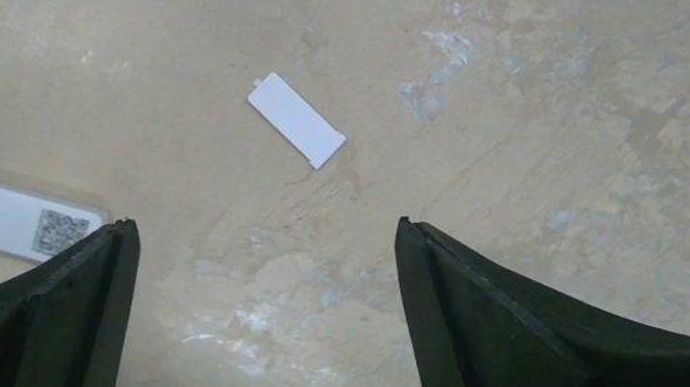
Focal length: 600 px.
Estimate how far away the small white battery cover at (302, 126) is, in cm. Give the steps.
True size ≈ 6.4 cm
Edges: (257, 80), (331, 155)
Size in pixels = √((331 − 257)² + (155 − 80)²) = 105 px
Distance = focal length × true size ÷ size in pixels = 600 × 6.4 ÷ 105 = 36.6 cm
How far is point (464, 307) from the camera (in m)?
0.106
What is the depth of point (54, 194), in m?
0.362
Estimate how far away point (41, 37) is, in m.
0.365
